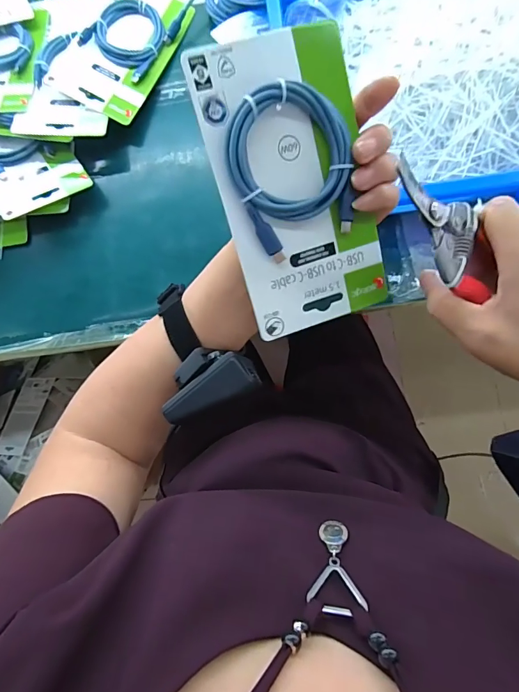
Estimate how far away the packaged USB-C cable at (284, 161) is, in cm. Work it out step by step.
Edge pixels: (255, 36), (338, 317)
Real size ≈ 18.9 cm
Apparent size = √((338 − 255)² + (317 − 36)²) = 293 px
Focal length ≈ 400 px
Distance from the camera = focal length × real size ÷ apparent size = 400 × 18.9 ÷ 293 = 25.8 cm
